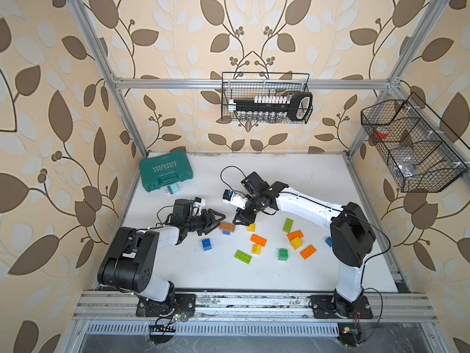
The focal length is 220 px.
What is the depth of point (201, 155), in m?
1.219
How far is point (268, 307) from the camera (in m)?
0.761
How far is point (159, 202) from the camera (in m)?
1.064
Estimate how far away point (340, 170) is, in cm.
116.5
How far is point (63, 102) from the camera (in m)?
0.696
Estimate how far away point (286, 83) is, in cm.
91.7
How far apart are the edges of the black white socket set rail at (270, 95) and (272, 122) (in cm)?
11.0
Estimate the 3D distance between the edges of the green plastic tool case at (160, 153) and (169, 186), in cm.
19.3
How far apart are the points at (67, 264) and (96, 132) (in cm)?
48.3
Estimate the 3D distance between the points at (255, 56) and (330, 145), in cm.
65.3
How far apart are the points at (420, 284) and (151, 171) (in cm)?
122.8
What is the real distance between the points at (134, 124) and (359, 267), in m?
1.110
